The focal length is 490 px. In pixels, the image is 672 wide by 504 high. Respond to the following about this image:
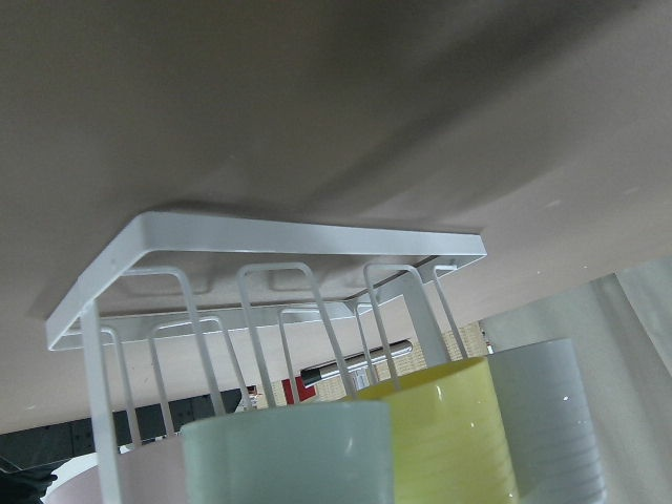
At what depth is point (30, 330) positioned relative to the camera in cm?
25.6

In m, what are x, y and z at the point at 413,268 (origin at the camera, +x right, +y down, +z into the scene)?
(0.047, 0.008, 0.297)

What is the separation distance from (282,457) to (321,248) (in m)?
0.099

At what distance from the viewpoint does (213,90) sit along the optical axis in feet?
0.395

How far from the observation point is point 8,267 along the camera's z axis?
181mm

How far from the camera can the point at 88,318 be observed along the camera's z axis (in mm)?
202

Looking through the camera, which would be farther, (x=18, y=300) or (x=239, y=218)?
(x=18, y=300)

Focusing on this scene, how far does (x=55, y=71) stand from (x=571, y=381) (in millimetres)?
255

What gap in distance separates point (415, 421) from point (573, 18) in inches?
5.72

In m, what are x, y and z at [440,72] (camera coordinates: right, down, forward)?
(0.029, -0.052, 0.139)

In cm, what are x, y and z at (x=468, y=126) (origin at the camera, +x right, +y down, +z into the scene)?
(4.7, -4.6, 17.4)

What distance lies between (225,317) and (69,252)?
0.143 meters

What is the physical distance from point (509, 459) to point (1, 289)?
0.227 m

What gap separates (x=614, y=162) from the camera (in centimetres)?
25.3

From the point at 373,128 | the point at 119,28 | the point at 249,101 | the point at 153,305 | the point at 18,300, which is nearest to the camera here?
the point at 119,28

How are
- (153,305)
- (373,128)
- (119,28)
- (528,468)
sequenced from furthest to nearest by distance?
(153,305), (528,468), (373,128), (119,28)

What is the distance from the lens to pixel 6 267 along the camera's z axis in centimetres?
18.1

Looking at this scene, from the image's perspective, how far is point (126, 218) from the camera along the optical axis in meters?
0.170

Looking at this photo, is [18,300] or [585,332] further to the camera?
[585,332]

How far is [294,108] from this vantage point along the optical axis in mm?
136

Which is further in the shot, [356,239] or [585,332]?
[585,332]

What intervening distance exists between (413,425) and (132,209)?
0.428 feet

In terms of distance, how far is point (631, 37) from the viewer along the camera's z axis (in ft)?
0.484
